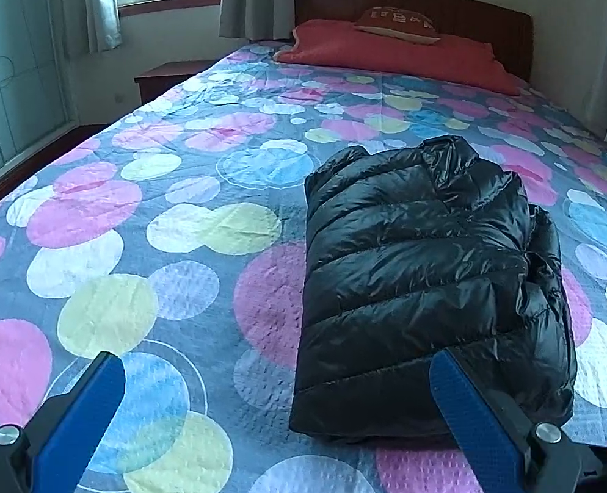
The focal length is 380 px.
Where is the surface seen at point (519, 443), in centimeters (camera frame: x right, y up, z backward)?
(4.8, -4.3, -6.3)

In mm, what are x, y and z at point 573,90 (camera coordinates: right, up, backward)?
(1096, 625, -1118)

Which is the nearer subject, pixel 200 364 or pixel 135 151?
pixel 200 364

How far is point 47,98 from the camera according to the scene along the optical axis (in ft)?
6.11

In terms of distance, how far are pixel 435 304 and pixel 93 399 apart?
0.635ft

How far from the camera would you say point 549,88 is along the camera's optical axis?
132.8 centimetres

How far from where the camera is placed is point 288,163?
23.08 inches

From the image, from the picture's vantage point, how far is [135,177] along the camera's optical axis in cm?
52.8

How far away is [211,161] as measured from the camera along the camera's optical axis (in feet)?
1.89

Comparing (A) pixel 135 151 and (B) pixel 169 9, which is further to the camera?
(B) pixel 169 9

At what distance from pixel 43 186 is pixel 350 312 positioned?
544 mm

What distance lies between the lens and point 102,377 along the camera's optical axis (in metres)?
0.09

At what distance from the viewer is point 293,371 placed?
289 millimetres

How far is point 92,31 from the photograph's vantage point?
1647 millimetres

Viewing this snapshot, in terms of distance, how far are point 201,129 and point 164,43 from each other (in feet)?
5.10

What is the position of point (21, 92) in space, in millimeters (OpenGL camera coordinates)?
(-1671, 942, -1627)

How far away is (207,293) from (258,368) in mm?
98

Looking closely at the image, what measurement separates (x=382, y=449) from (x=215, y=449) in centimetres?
11.9

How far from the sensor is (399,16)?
130.4 cm

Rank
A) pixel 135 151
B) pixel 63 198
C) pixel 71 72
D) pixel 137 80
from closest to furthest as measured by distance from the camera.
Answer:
1. pixel 63 198
2. pixel 135 151
3. pixel 137 80
4. pixel 71 72

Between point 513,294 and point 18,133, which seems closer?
point 513,294

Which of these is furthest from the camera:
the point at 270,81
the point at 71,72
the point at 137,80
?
the point at 71,72

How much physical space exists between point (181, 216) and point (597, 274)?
0.57 metres
